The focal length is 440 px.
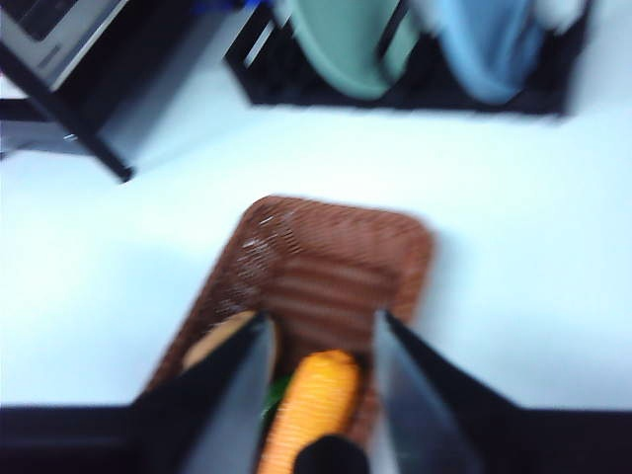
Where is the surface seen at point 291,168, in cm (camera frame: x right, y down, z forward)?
(-4.0, -8.4, 55.5)

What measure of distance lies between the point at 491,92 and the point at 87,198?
56.2 centimetres

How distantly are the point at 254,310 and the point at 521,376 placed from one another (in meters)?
0.243

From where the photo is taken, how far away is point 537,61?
0.471m

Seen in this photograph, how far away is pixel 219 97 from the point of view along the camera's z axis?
68.7cm

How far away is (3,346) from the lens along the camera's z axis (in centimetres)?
54.8

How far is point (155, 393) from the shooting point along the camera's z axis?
0.067m

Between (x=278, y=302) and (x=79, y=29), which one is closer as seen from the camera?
(x=278, y=302)

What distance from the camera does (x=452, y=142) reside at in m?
0.496

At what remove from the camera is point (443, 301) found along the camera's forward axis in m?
0.401

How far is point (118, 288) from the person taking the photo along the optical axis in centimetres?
53.8

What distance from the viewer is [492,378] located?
355 mm

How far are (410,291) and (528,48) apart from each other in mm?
314

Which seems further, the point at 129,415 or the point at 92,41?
the point at 92,41

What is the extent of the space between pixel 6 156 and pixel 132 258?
1.482 feet

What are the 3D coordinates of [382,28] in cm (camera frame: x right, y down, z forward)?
(7.2, -25.5, 54.9)

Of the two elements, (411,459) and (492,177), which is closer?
(411,459)
